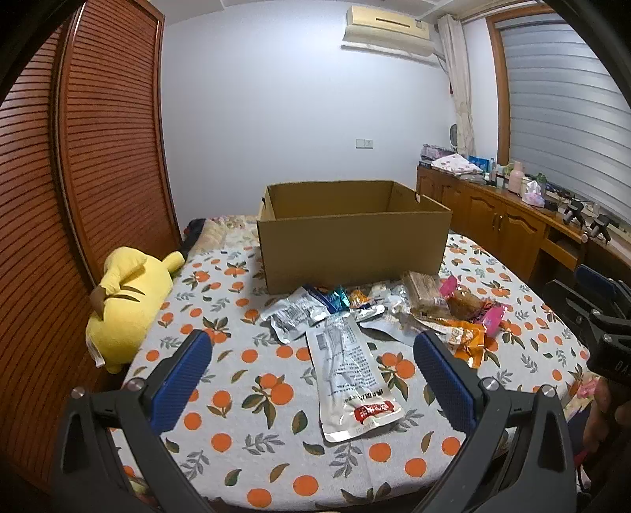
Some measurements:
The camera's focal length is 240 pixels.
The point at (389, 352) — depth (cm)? roughly 26.4 cm
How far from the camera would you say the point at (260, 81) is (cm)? roughly 163.7 cm
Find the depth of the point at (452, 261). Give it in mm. roughly 444 mm
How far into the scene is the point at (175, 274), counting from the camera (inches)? roughly 29.4 in
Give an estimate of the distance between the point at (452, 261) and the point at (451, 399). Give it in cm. roughly 44.8 cm
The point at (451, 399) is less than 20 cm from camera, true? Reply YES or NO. YES
